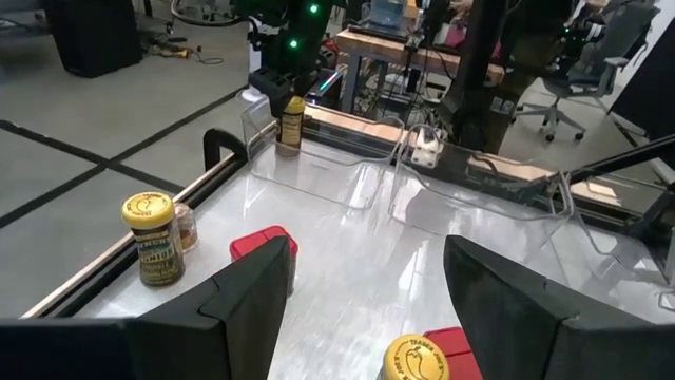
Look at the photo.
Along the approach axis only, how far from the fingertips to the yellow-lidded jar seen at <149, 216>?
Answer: 0.214 m
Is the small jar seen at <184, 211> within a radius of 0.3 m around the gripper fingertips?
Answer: no
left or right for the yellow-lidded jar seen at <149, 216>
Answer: left
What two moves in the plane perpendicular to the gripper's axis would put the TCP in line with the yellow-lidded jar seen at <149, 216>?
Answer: left by 0.202 m, down by 0.083 m
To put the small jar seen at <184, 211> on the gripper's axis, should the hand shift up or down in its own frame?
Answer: down
